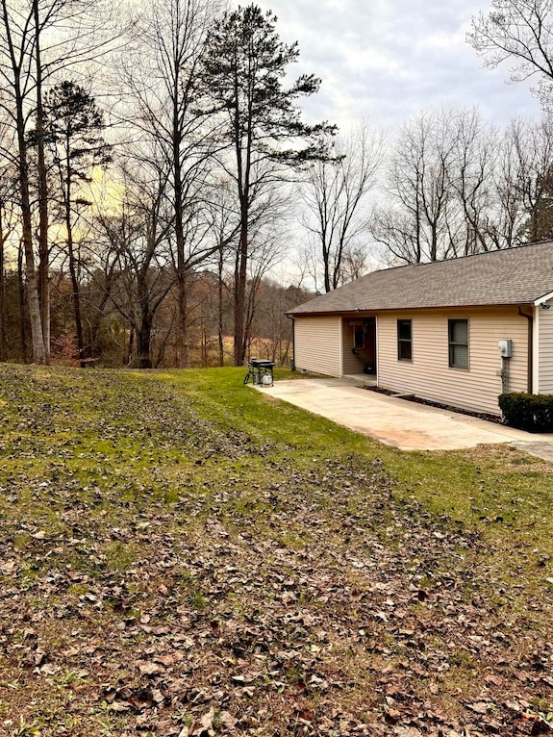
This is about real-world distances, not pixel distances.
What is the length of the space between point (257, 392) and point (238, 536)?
29.5ft

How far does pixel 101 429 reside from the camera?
762 centimetres

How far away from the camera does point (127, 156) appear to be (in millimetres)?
20022

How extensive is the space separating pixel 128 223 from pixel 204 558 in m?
21.5

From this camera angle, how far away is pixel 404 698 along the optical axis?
2.81m

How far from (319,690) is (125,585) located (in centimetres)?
166

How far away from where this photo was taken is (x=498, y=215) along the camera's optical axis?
27.0 metres

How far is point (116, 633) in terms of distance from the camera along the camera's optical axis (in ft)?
10.3

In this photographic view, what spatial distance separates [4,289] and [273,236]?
15.4m

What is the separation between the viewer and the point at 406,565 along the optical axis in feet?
14.3

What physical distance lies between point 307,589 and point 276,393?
9.98 metres

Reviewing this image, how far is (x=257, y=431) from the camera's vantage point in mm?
9183

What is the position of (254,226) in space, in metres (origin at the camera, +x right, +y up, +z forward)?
(-1.14, 7.34, 24.20)

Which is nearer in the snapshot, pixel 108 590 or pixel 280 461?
pixel 108 590

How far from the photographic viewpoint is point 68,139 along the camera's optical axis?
733 inches

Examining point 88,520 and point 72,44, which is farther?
point 72,44

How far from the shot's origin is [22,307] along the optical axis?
77.0 feet

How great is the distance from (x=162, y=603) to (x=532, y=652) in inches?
101

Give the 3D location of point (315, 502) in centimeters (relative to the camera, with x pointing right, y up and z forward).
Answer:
(48, -162, 580)

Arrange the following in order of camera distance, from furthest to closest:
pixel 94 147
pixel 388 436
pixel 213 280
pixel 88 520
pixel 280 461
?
1. pixel 213 280
2. pixel 94 147
3. pixel 388 436
4. pixel 280 461
5. pixel 88 520

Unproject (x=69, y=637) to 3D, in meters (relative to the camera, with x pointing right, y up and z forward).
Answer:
(-1.30, -1.68, 3.01)

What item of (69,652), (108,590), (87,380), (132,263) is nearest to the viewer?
(69,652)

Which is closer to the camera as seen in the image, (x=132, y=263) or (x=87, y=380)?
(x=87, y=380)
